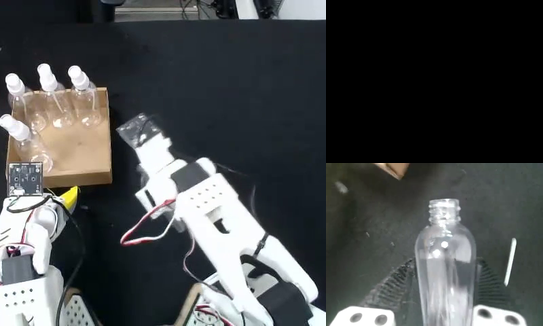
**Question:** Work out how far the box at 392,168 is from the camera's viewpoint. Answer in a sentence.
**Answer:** Along the camera's viewing axis, the box at 392,168 is 13.7 cm out.

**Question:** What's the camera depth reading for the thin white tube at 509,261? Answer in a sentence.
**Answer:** Relative to the camera, the thin white tube at 509,261 sits at a depth of 17.4 cm.

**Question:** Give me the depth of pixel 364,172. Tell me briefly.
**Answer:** The camera sees pixel 364,172 at a depth of 16.1 cm.

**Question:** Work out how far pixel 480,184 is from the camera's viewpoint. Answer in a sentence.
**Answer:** The distance between the camera and pixel 480,184 comes out to 15.9 cm.

